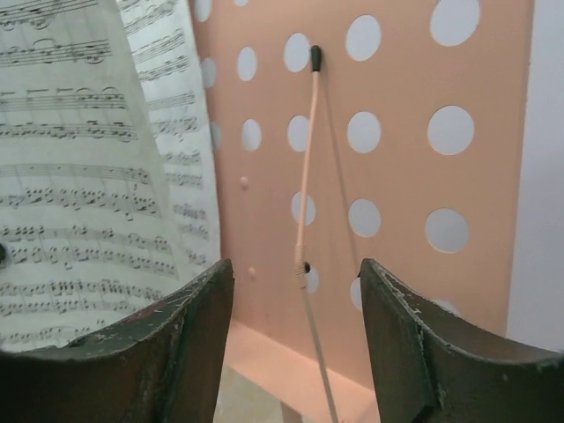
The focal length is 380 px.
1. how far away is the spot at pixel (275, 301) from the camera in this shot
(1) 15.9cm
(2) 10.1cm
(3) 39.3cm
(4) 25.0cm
4
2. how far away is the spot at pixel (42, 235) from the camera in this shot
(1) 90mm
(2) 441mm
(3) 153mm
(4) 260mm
4
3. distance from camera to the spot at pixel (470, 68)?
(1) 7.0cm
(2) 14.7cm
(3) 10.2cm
2
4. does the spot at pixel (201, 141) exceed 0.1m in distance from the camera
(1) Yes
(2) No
1
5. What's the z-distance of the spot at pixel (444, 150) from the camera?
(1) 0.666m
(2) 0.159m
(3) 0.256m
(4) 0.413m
2
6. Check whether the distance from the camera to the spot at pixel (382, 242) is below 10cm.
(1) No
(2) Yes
1
